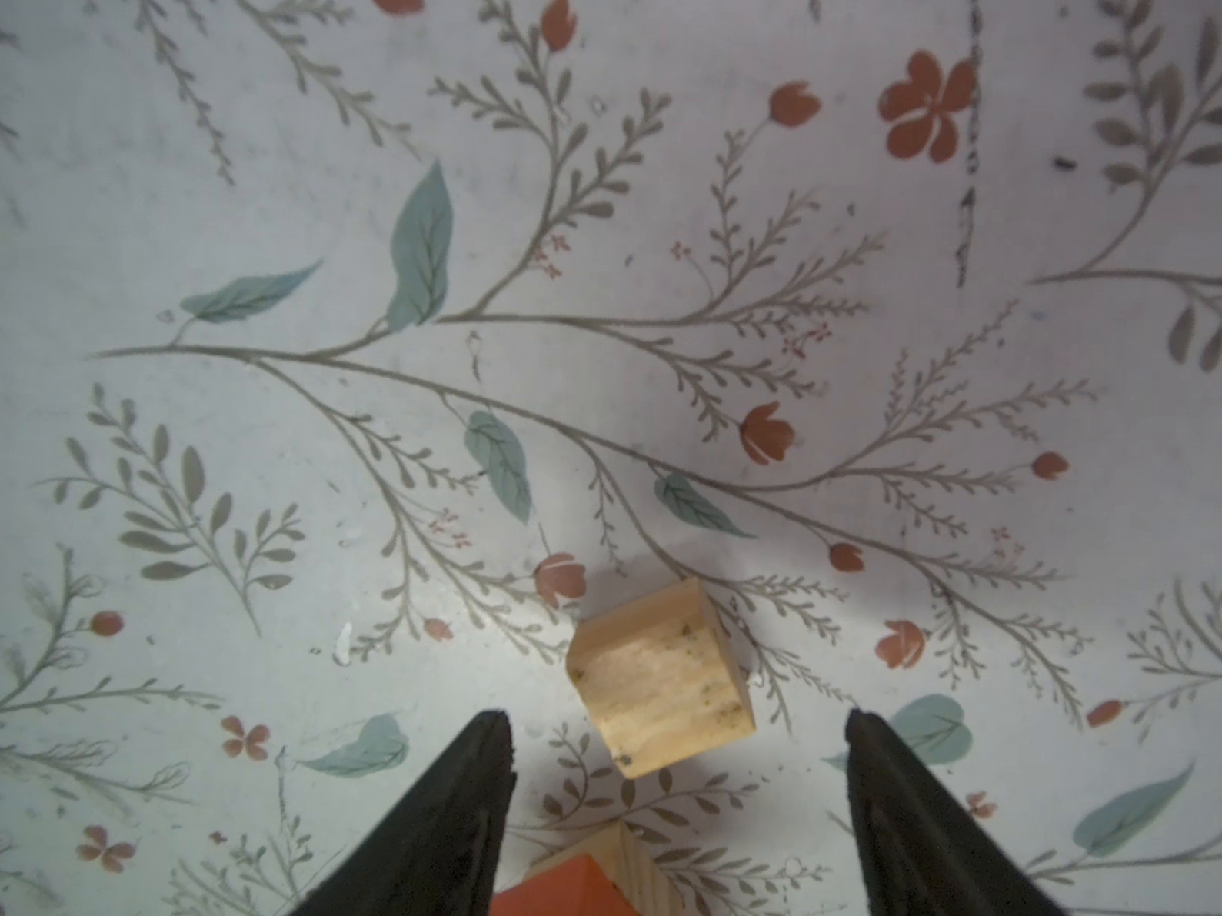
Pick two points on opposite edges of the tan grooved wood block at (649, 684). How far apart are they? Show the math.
Physical size: about 3.1 cm
Edge pixels: (586, 709), (729, 653)
Size in the image = sqrt((729 - 586)^2 + (709 - 653)^2) = 154 px
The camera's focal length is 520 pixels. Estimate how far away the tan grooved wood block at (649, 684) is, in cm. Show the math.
Distance from the camera = focal length * physical size / size in the image = 520 * 3.1 / 154 = 10.5 cm
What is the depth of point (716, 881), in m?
0.135
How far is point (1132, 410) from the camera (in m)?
0.103
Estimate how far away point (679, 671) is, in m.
0.102
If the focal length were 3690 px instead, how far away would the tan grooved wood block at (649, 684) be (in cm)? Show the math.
Distance from the camera = focal length * physical size / size in the image = 3690 * 3.1 / 154 = 74.3 cm
